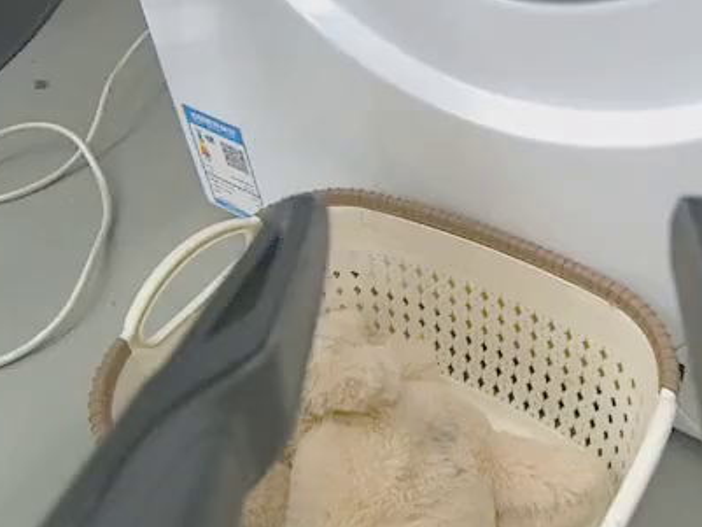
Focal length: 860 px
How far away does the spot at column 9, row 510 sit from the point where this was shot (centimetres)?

65.0 cm

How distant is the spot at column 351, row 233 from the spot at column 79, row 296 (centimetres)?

29.7 cm

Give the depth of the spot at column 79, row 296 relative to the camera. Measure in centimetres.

78.7 cm

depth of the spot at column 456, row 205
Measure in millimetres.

561 mm

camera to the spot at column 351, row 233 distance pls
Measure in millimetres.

607 mm

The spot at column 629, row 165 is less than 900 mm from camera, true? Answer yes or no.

yes

